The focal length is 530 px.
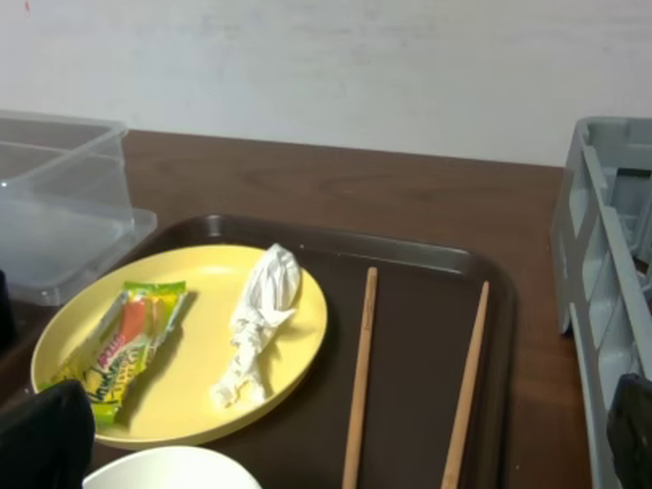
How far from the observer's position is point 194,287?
1.319 ft

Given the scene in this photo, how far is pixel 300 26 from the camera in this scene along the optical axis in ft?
1.910

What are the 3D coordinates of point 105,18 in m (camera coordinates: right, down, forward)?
(-0.279, -0.287, 0.664)

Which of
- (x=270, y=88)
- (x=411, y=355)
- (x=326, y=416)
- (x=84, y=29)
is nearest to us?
(x=326, y=416)

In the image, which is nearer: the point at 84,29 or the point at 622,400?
the point at 622,400

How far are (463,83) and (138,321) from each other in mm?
401

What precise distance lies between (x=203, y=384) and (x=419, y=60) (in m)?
0.405

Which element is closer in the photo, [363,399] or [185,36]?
[363,399]

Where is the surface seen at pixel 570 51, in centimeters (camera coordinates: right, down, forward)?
(23.9, -18.9, 50.0)

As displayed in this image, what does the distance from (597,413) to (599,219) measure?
110mm

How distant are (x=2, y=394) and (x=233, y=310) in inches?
5.86

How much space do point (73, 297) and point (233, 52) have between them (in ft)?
1.175

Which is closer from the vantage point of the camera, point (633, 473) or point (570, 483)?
point (633, 473)

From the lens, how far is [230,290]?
0.396 m

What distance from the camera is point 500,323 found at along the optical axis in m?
0.351

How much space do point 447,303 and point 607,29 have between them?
320 millimetres

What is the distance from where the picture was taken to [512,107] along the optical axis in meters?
0.545

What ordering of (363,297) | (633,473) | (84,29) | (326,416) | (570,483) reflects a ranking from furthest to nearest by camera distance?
1. (84,29)
2. (363,297)
3. (326,416)
4. (570,483)
5. (633,473)

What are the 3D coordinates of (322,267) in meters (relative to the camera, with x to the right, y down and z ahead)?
(-0.002, 0.019, 0.421)

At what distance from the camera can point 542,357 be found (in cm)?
32.8

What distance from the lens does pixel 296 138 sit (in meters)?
0.653

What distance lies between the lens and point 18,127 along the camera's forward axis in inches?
19.72

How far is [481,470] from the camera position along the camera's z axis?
262 mm
